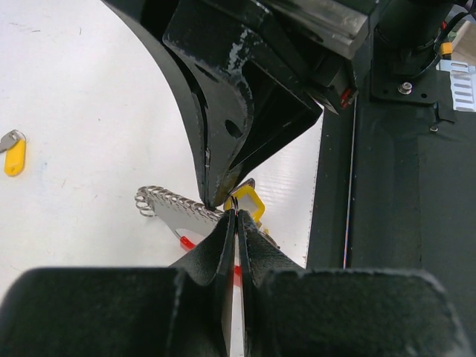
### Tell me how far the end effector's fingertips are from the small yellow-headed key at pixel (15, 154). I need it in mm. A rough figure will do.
321

